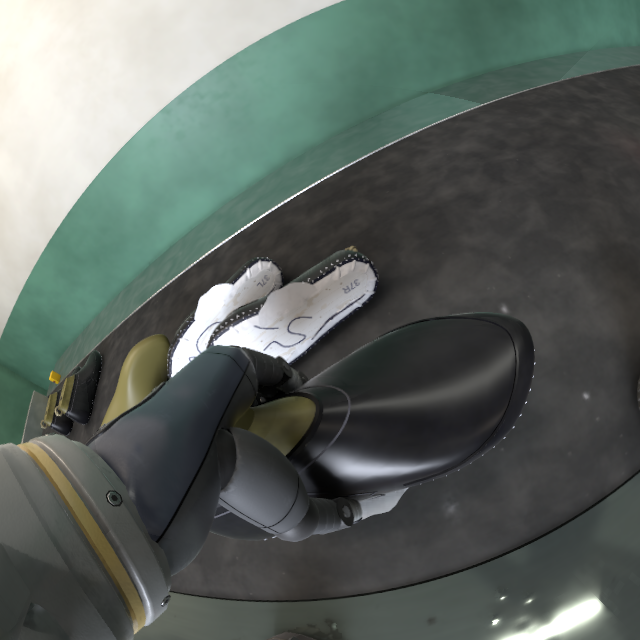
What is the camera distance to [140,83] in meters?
0.498

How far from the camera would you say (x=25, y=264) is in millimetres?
735

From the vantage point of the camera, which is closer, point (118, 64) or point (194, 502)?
point (194, 502)

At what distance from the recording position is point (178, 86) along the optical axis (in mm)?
540

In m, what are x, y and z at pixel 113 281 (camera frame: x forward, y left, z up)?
(0.924, 0.761, 0.142)

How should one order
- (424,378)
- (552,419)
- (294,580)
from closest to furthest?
(424,378)
(552,419)
(294,580)

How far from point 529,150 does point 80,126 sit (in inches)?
40.90

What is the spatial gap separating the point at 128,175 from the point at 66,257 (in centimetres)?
41.4

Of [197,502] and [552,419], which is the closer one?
[197,502]

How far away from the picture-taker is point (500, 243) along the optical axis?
1.002 ft

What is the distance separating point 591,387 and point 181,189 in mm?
972

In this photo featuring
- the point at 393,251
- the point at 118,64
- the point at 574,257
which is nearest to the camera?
the point at 574,257

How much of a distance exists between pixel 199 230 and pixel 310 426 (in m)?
0.751

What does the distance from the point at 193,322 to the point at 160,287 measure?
1.357ft

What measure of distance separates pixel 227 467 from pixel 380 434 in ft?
0.270

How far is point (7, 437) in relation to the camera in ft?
2.971

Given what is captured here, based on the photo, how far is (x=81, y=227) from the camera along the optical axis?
28.88 inches

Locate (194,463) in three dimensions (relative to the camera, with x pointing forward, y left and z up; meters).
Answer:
(0.070, 0.034, -0.039)

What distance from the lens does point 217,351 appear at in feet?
0.415

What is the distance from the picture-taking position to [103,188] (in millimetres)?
673

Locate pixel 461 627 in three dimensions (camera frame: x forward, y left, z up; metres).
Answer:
(0.133, -0.116, -0.251)

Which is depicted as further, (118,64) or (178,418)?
(118,64)

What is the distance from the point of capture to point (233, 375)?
0.115 meters
